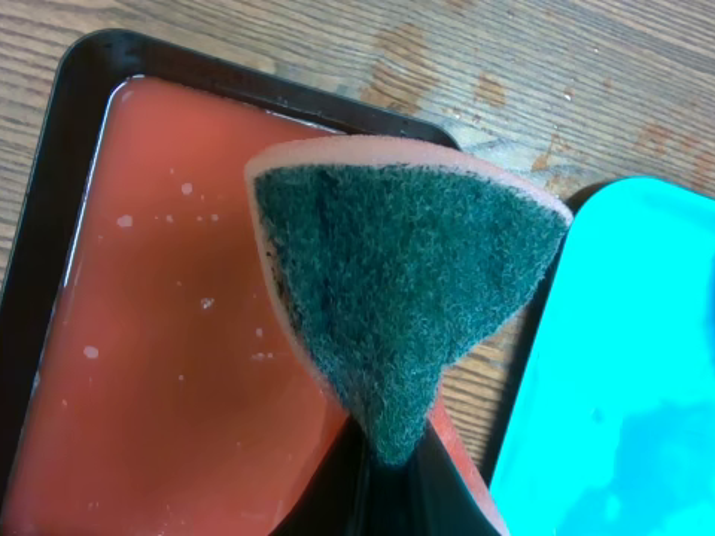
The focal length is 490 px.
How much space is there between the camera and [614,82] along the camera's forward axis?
28.2 centimetres

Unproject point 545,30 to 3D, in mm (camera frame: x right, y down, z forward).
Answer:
(111, -140, 277)

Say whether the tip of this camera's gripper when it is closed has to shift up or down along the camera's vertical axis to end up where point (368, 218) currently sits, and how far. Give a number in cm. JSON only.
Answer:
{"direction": "up", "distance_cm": 4.3}

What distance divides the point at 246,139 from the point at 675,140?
0.257 m

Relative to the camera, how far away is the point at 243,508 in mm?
267

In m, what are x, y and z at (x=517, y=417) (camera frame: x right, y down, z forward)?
(0.093, 0.087, 0.276)

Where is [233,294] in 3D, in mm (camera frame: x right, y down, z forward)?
(-65, 14, 260)

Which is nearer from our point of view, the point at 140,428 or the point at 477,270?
the point at 477,270

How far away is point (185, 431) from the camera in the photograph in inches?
10.30

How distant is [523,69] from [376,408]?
0.850 feet

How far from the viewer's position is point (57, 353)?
25.2 centimetres

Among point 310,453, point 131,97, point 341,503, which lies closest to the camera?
point 341,503

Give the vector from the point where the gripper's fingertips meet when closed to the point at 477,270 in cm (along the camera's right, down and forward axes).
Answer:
(1.7, -3.4, -0.7)

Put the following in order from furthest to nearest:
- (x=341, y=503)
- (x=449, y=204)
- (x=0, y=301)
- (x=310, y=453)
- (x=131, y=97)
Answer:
(x=310, y=453)
(x=131, y=97)
(x=0, y=301)
(x=449, y=204)
(x=341, y=503)

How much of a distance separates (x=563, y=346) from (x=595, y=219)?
7.7 cm

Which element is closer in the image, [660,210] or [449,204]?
[449,204]

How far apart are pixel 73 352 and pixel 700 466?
373 millimetres

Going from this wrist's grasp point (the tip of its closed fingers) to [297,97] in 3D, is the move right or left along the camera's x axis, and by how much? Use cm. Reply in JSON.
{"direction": "left", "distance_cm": 3.4}

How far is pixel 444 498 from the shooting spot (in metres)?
0.062

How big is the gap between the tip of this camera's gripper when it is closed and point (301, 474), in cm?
19.4

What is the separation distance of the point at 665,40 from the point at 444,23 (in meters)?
0.140

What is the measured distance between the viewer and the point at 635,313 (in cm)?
28.4

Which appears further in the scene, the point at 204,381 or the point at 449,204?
the point at 204,381

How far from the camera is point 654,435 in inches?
11.32

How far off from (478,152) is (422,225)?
20.7 centimetres

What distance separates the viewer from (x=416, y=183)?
0.279ft

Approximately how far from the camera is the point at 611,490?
286 mm
